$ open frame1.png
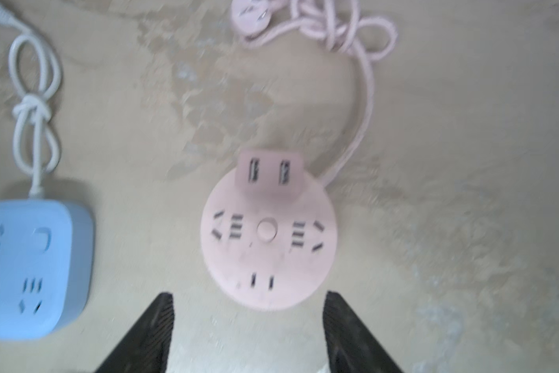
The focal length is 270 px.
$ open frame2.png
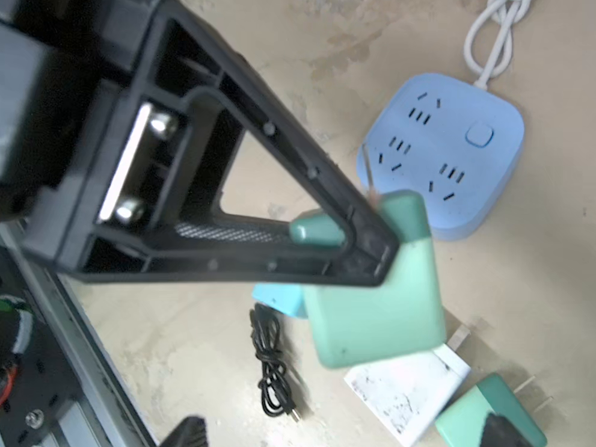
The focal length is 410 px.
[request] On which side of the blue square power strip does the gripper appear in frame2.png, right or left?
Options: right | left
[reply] left
